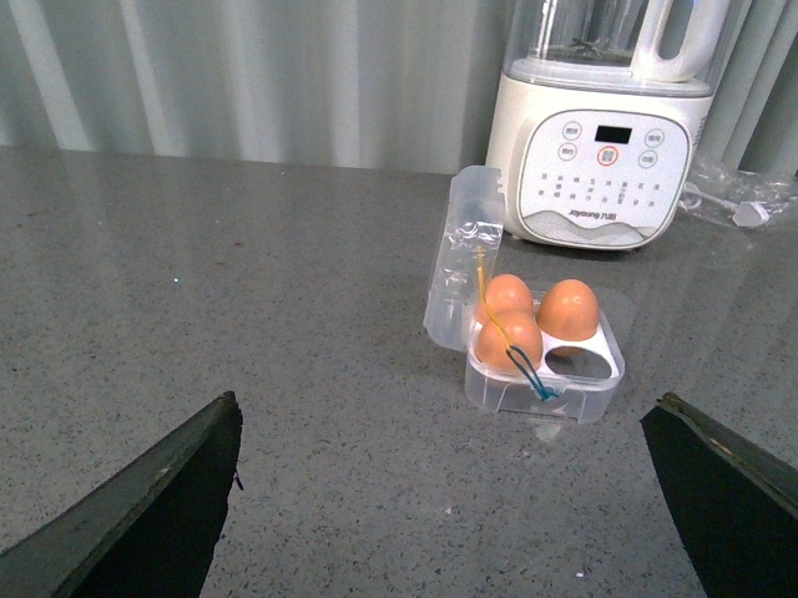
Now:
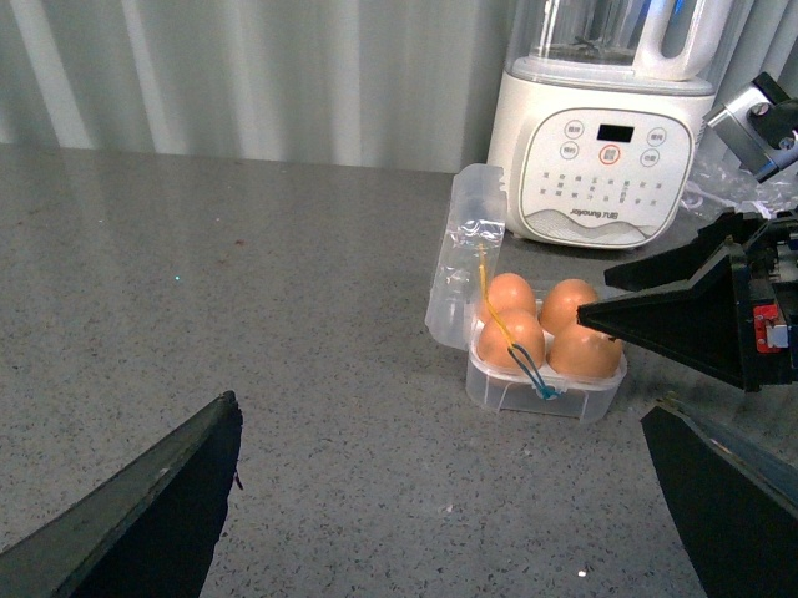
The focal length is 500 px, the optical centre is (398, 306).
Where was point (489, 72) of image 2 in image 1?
[487, 74]
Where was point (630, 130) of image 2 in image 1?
[628, 131]
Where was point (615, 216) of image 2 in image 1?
[613, 217]
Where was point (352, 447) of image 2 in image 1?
[350, 449]
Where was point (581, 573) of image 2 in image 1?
[579, 574]
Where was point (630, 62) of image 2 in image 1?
[627, 64]
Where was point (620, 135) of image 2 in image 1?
[618, 136]
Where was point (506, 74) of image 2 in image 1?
[504, 75]
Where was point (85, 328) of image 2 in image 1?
[84, 330]
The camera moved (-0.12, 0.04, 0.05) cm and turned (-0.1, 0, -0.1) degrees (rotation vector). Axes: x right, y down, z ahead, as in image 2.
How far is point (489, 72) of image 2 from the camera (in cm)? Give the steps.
Match in image 1: (487, 74)
Lens distortion: small
Corrected for the turn = (487, 74) rotated by (0.1, 0, 0.1) degrees = (487, 73)
Shift in x = 487 − 489 = -2 px, too small to triangulate
Depth by eye ≈ 69.2 cm
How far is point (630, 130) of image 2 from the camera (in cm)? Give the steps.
Match in image 1: (628, 131)
Lens distortion: small
Corrected for the turn = (628, 131) rotated by (0.1, 0, 0.1) degrees = (628, 130)
Shift in x = 628 − 630 = -2 px, too small to triangulate
Depth by eye ≈ 45.4 cm
